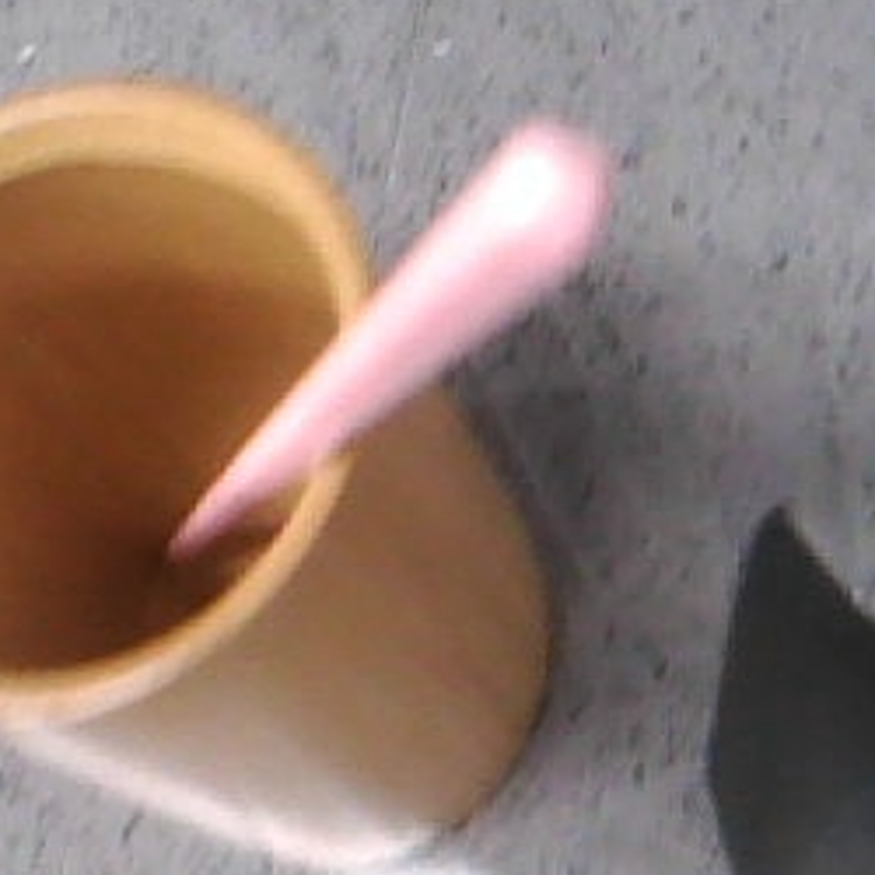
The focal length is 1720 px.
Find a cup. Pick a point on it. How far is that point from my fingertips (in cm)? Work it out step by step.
Where the fingertips would meet: pixel (250, 719), depth ≈ 11.7 cm
Cup: pixel (50, 323), depth ≈ 26.4 cm
Ahead = object depth - fingertip depth = 26.4 - 11.7 = 14.7 cm
Right of the fingertips ≈ -2.7 cm
Down from the fingertips ≈ -2.0 cm
Total distance = √(ahead² + right² + down²) = √(14.7² + (-2.7)² + (-2.0)²) = 15.1 cm
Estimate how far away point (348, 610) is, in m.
0.211
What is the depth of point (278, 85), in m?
0.383
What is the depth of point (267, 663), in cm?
20.4
